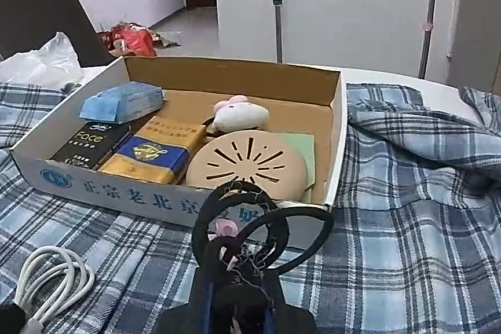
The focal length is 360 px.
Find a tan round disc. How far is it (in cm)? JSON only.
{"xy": [255, 157], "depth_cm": 24.7}
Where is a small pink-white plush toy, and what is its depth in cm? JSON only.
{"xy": [236, 114], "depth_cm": 27.6}
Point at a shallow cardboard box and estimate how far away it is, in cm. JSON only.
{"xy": [304, 99], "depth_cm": 33.9}
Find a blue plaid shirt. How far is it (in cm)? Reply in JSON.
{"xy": [464, 259], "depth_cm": 19.5}
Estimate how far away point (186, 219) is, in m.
0.223
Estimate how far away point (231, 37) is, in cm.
137.6
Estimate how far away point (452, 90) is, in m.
0.400
